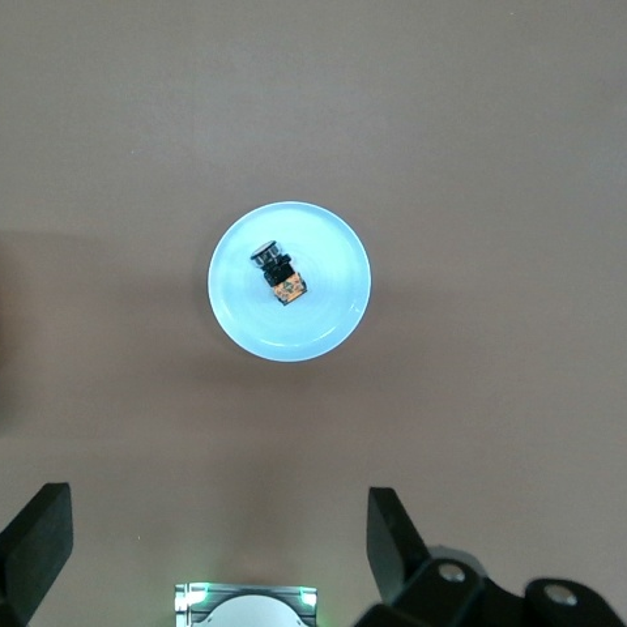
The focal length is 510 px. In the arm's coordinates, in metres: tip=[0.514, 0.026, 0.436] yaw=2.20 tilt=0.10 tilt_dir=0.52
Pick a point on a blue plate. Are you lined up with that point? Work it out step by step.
Blue plate: pixel (297, 332)
Going straight down, the gripper lands at: (248, 284)
Gap right in the image: about 0.057 m
Gap up in the image: about -0.060 m
Image right, in the arm's axes = (cos(yaw), sin(yaw)) = (cos(2.20), sin(2.20)) = (-0.589, 0.808)
Image up, in the arm's axes = (-sin(yaw), cos(yaw)) = (-0.808, -0.589)
Move = gap right * image right + gap up * image up = 0.057 * (-0.589, 0.808) + (-0.060) * (-0.808, -0.589) = (0.015, 0.081) m
Target = tip + move = (0.514, 0.026) + (0.015, 0.081) = (0.529, 0.107) m
Distance to move = sqrt(0.015^2 + 0.081^2) = 0.082 m
Lined up (within 0.02 m)? 0.082 >= 0.02, so no
